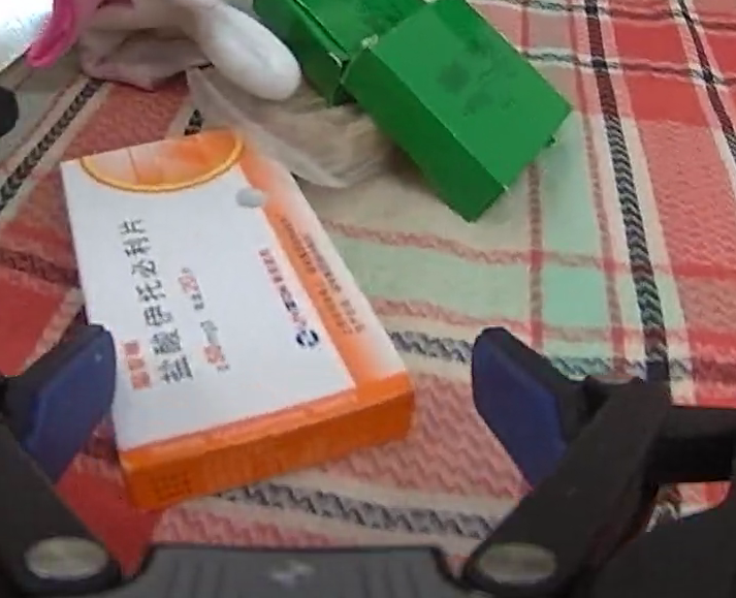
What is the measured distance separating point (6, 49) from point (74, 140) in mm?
42

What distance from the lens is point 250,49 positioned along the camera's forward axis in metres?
0.230

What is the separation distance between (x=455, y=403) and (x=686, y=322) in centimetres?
7.3

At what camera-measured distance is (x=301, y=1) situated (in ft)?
0.808

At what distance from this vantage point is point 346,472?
173 millimetres

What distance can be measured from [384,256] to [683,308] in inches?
3.51

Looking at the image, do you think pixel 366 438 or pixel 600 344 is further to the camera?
pixel 600 344

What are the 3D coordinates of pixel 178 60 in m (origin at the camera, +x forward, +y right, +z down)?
(0.265, -0.069, -0.086)

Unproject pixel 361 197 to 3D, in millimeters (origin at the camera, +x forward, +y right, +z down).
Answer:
(239, -2, -32)

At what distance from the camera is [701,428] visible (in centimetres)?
8.9

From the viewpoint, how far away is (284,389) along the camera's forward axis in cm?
16.1

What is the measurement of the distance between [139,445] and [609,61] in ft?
0.827

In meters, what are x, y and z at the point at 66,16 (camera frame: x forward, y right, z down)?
(0.240, -0.105, -0.097)

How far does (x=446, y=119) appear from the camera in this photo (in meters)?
0.225

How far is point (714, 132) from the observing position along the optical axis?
0.892 feet

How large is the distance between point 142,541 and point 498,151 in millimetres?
150

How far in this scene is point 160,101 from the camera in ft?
0.891

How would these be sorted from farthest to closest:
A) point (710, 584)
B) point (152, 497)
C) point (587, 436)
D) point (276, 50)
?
point (276, 50) > point (152, 497) > point (587, 436) > point (710, 584)

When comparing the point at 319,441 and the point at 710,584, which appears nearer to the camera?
the point at 710,584

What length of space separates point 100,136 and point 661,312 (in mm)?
193

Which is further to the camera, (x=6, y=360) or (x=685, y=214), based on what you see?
(x=685, y=214)

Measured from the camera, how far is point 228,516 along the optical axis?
0.162m

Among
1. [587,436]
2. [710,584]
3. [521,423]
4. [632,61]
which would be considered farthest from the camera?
[632,61]
